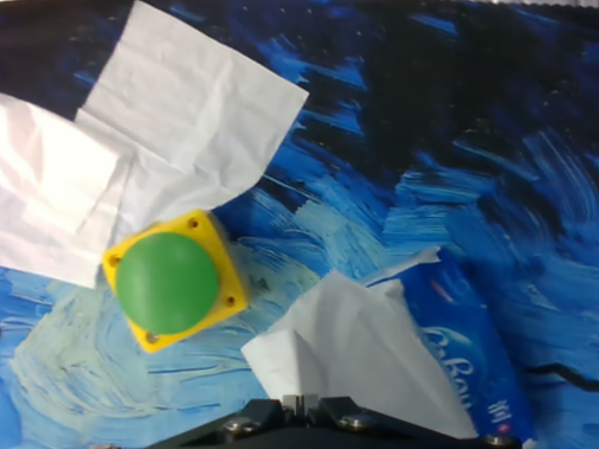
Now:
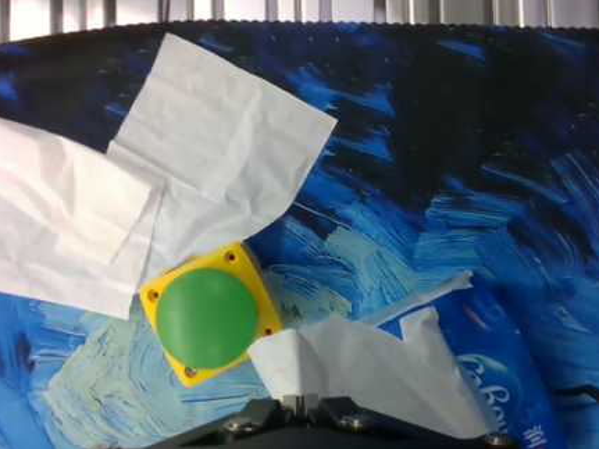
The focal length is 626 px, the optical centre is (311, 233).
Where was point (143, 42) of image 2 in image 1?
[114, 9]
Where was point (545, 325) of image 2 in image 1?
[513, 303]
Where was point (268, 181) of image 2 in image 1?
[238, 152]
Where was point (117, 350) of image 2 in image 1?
[83, 320]
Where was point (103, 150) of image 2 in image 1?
[72, 118]
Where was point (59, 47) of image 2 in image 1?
[28, 12]
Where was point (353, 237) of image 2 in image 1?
[323, 210]
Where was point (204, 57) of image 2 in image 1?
[175, 26]
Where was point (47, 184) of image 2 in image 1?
[16, 151]
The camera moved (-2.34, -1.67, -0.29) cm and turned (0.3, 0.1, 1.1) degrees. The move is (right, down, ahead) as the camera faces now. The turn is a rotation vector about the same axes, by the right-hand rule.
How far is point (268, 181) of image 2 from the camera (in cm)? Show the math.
Match in image 1: (238, 152)
Lens distortion: small
Corrected for the turn = (238, 152) rotated by (-0.3, -0.1, -1.1) degrees = (235, 157)
Disparity in x = 235 - 268 = -33 px
Pixels from centre = 235 - 311 = -76 px
Depth = (focal length * move right - pixels from centre * move ahead) / disparity = (626 * (-2.34) - (-76) * (-0.29)) / (-33) = (-1464.84 - 22.04) / (-33) = -1486.88 / (-33) = 45.1 cm
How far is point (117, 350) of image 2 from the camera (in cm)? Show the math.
Match in image 1: (83, 320)
Lens distortion: small
Corrected for the turn = (83, 320) rotated by (-0.3, -0.1, -1.1) degrees = (83, 328)
Disparity in x = 83 - 117 = -34 px
Pixels from centre = 83 - 311 = -228 px
Depth = (focal length * move right - pixels from centre * move ahead) / disparity = (626 * (-2.34) - (-228) * (-0.29)) / (-34) = (-1464.84 - 66.12) / (-34) = -1530.96 / (-34) = 45.0 cm
